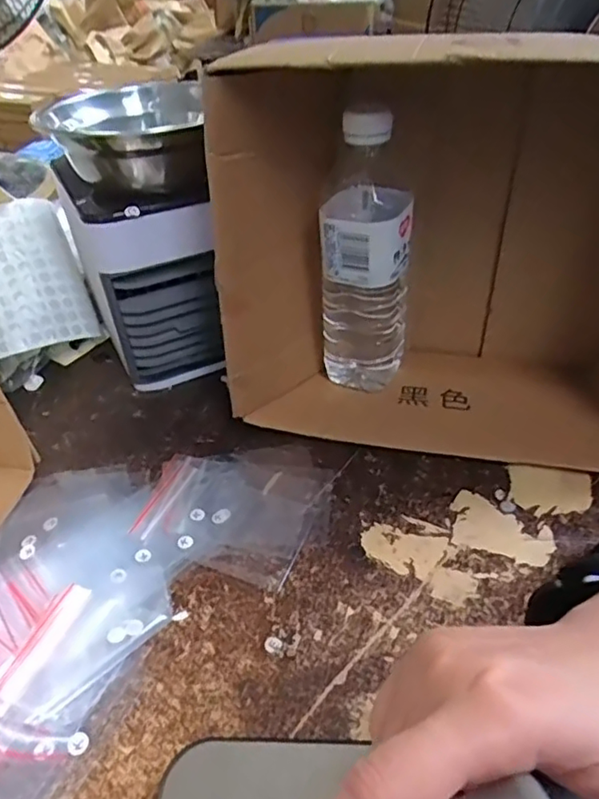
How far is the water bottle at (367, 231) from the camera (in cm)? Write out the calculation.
Edge pixels: (370, 105), (368, 392)
True size ~ 21.9 cm
Apparent size = sqrt((370 - 368)**2 + (392 - 105)**2) = 287 px
Focal length ~ 580 px
Distance from the camera = focal length * true size / apparent size = 580 * 21.9 / 287 = 44.3 cm
